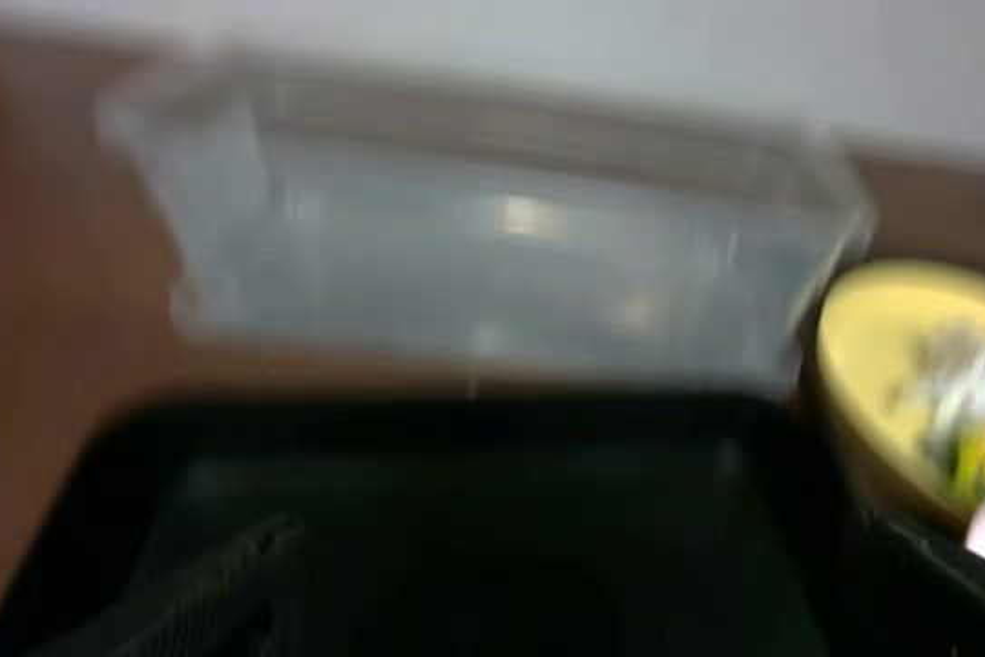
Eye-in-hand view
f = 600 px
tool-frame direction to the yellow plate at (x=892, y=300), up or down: Down.
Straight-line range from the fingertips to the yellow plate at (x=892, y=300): 339mm.
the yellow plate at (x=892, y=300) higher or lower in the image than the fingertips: Higher.
